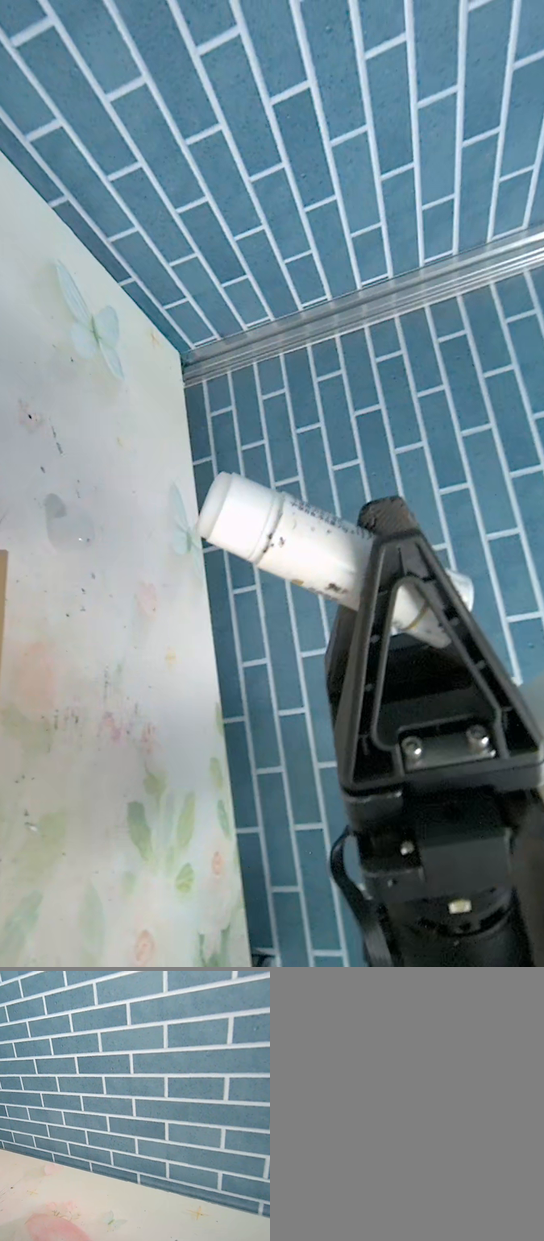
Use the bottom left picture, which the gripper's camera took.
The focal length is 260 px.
(1) What's the length of the vector from the point at (190,1176) to the point at (42,980) in inches? Answer in a sentence.
Solution: The distance separating the point at (190,1176) and the point at (42,980) is roughly 18.6 inches.
(2) What's the length of the vector from the point at (72,1117) to the point at (149,1072) in inches? Answer in a sentence.
Solution: The distance separating the point at (72,1117) and the point at (149,1072) is roughly 8.6 inches.
(3) What's the length of the vector from the point at (210,1022) to the point at (106,1089) in inches? Answer in a sentence.
Solution: The distance separating the point at (210,1022) and the point at (106,1089) is roughly 8.5 inches.
(4) Distance from camera to the point at (42,980) minus distance to the point at (210,1022): what is it in inches? Answer in a sentence.
Solution: The additional distance from the camera to the point at (42,980), beyond the point at (210,1022), is 3.0 inches.
(5) What's the depth of the point at (149,1072) in this frame in inches? Answer in a sentence.
Solution: Measured from the camera, the point at (149,1072) is 19.6 inches away.
(6) what is distance of the point at (190,1176) to the camera
Measure in inches. Answer in a sentence.
Solution: The distance between the lens and the point at (190,1176) is 21.2 inches.
(7) The point at (101,1070) — depth in inches? Answer in a sentence.
Solution: The camera sees the point at (101,1070) at a depth of 21.0 inches.
(8) From the viewpoint of this shot, is the point at (72,1117) under 11 inches away? (Y/N)
Solution: N
